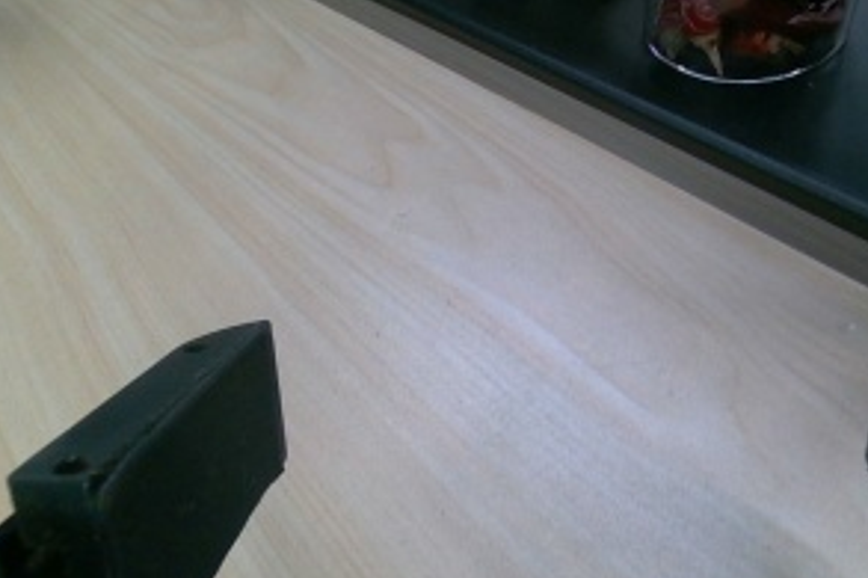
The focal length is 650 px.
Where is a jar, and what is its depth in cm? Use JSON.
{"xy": [748, 7], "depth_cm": 18.0}
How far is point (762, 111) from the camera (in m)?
0.187
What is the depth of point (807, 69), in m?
0.193
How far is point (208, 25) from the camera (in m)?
0.291
